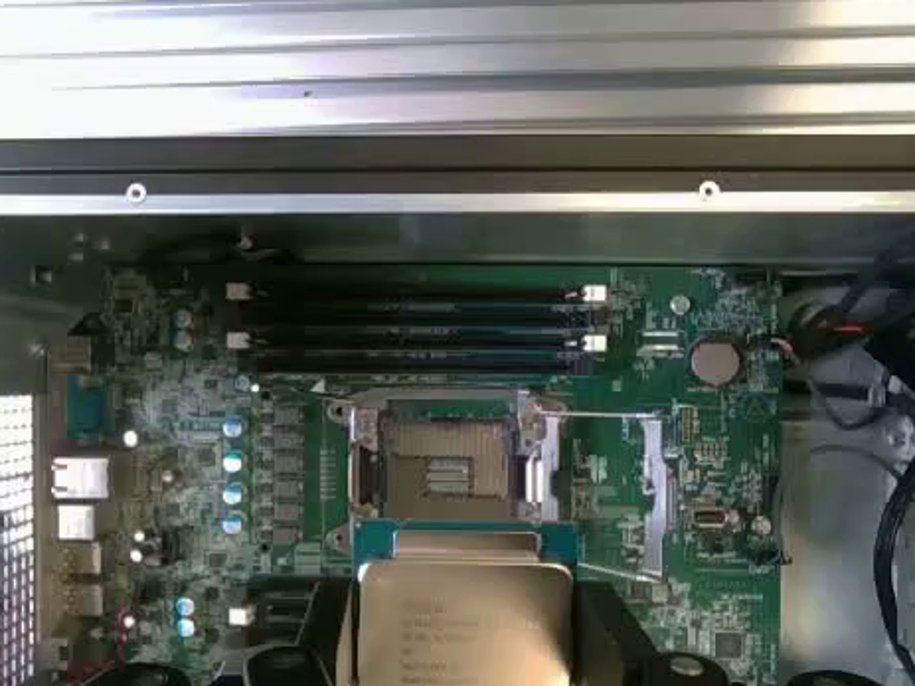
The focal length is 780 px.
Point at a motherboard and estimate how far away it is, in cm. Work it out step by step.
Position in the image: (384, 426)
Edge pixels: (93, 531), (777, 539)
Size in the image = √((777 - 93)² + (539 - 531)²) = 684 px
Real size ≈ 28.9 cm
Distance = focal length · real size / size in the image = 780 · 28.9 / 684 = 33.0 cm
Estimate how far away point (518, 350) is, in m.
0.331
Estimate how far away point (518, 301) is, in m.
0.330
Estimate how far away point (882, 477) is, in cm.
34.1
